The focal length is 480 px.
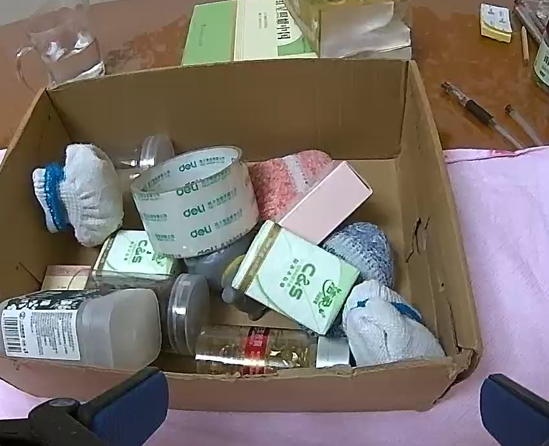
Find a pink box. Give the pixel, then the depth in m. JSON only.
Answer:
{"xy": [326, 204], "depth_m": 0.308}

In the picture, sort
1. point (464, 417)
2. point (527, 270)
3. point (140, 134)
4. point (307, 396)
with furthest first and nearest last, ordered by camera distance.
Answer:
point (140, 134)
point (527, 270)
point (464, 417)
point (307, 396)

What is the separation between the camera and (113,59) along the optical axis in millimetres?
546

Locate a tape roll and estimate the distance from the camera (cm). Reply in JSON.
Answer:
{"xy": [196, 201], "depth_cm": 29.9}

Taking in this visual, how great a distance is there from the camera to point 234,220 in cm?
31.4

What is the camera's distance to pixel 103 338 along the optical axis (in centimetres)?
22.4

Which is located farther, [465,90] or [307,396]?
[465,90]

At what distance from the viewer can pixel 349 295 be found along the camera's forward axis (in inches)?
11.17

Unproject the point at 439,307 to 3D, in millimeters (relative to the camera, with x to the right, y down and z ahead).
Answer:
(94, 48, 265)

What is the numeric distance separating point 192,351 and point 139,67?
37.1cm

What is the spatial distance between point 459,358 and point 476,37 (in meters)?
0.453

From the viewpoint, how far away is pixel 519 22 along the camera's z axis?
53.2 cm

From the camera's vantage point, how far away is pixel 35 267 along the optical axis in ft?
1.092

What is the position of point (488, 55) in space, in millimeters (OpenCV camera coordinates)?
(237, -196, 492)

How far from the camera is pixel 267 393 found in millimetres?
222

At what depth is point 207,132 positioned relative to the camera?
383 mm

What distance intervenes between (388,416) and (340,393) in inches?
3.15

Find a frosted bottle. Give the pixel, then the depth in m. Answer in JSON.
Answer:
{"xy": [75, 327], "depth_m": 0.226}

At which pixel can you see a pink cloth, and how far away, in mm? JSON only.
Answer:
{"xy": [524, 232], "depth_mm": 347}

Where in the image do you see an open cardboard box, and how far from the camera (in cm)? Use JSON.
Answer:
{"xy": [238, 102], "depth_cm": 35.8}

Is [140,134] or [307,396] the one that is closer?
[307,396]

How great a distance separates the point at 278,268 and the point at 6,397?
0.765ft
